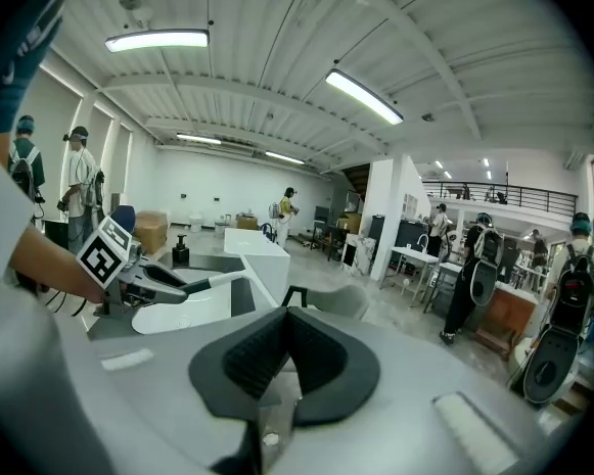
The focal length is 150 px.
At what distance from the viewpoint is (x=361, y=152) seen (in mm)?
3504

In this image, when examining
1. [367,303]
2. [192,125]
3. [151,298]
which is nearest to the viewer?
[151,298]

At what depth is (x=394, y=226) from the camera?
9.558ft

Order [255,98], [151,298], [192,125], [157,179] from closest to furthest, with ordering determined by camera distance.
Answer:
[151,298], [255,98], [192,125], [157,179]

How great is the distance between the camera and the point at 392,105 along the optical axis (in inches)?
65.44

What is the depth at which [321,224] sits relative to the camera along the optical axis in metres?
4.70

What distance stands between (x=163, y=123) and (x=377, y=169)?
557.4 cm

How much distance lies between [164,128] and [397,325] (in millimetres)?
6499

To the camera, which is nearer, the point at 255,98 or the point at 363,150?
the point at 255,98

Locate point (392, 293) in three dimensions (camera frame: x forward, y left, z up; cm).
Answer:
(257.3, -176.4, -104.9)

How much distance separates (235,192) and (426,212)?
697.4 cm

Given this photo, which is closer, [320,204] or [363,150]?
[363,150]

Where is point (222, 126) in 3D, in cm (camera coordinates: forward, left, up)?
(300.2, 179.6, 271.6)

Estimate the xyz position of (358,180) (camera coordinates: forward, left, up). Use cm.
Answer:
(465.2, -199.6, 182.8)

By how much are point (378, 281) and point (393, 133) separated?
3.03 metres

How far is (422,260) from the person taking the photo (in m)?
2.06

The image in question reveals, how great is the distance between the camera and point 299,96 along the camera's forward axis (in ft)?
6.28

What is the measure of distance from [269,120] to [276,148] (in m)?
1.27

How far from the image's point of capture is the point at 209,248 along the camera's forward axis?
316.4cm

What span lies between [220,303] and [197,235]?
4.29 meters

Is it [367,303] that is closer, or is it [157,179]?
[367,303]

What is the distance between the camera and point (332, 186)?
5.46m

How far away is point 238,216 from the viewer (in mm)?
4659
